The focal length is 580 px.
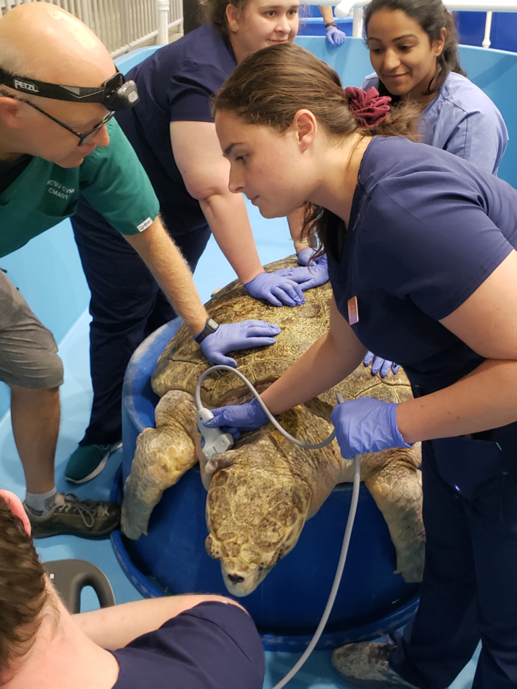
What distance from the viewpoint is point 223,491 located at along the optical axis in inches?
53.4

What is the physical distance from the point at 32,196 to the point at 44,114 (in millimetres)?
260

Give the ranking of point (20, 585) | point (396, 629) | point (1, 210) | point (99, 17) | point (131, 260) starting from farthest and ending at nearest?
point (99, 17) > point (131, 260) > point (396, 629) > point (1, 210) > point (20, 585)

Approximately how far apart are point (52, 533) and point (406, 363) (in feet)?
4.34

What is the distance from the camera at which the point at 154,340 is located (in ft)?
6.50

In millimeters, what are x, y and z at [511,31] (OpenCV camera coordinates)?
(2695, -3333, 6152)

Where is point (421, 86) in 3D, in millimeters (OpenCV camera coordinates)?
(489, -776, 1738)

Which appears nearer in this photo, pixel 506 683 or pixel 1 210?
pixel 506 683

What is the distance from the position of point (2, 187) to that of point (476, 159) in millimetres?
1248

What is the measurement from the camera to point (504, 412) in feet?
2.88

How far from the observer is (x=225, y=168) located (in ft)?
5.24

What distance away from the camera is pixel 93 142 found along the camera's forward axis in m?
1.25

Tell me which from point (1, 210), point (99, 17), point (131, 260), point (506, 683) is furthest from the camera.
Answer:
point (99, 17)

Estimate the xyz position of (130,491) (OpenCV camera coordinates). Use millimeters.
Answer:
(-350, 402, 1581)

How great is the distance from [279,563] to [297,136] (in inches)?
39.1

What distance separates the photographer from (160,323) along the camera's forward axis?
236 centimetres

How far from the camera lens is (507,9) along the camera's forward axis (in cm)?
333

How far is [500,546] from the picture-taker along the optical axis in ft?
3.43

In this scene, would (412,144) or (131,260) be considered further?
(131,260)

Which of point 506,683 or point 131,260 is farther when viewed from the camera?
point 131,260

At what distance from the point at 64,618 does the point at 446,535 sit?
2.80 feet

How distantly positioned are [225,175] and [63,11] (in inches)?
21.5

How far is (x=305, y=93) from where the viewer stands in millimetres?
916
